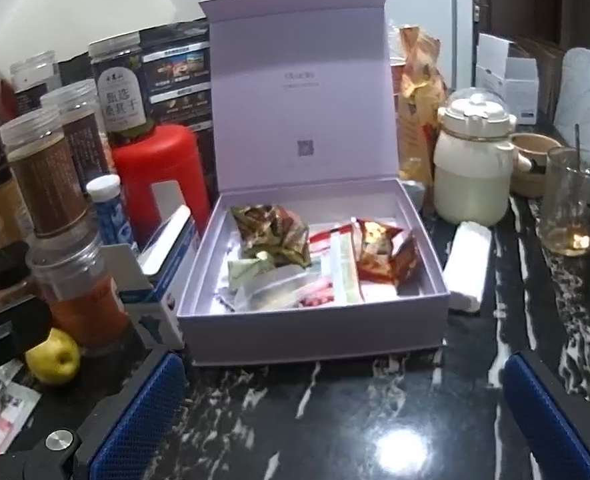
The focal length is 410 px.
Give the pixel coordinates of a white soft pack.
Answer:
(470, 265)

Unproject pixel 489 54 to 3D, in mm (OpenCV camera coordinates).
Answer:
(445, -437, 813)

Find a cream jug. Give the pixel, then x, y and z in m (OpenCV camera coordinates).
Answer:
[473, 171], at (0.197, -0.076, 0.421)

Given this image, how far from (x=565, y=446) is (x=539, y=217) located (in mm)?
442

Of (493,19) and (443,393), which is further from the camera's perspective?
(493,19)

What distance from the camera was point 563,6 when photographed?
2.644m

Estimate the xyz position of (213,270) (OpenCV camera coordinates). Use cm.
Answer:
(-8.7, 3.3, 43.2)

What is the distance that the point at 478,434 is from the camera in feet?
0.827

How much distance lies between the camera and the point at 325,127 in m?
0.478

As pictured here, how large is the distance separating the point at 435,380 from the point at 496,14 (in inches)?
153.41

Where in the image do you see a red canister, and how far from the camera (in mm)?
(160, 178), 405 mm

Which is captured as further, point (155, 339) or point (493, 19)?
point (493, 19)

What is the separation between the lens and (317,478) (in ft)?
0.808

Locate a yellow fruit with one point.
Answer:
(53, 357)

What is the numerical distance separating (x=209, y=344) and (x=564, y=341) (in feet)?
1.030

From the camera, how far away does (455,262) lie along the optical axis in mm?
391

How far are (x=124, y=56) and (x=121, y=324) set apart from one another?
0.266m

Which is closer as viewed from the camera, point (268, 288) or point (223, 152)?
point (268, 288)

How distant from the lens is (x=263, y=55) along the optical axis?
470mm

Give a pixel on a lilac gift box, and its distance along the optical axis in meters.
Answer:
(313, 328), 0.318 meters

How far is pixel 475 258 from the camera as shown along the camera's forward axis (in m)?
0.395

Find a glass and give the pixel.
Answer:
(577, 198)

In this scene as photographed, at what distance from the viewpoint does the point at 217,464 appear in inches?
10.37
